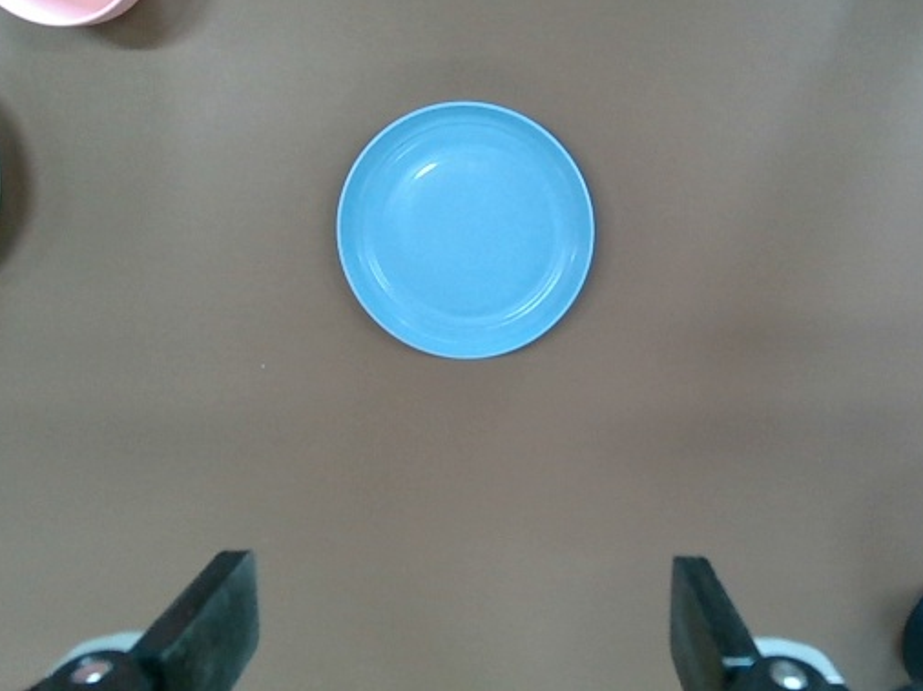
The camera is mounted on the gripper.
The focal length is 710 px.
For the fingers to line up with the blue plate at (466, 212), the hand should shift 26 mm to the left.
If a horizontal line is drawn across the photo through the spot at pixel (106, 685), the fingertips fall above it.
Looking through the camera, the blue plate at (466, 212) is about 564 mm away.
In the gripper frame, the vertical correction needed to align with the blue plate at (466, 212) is 96 mm up.
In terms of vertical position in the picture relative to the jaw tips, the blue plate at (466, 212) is further up.
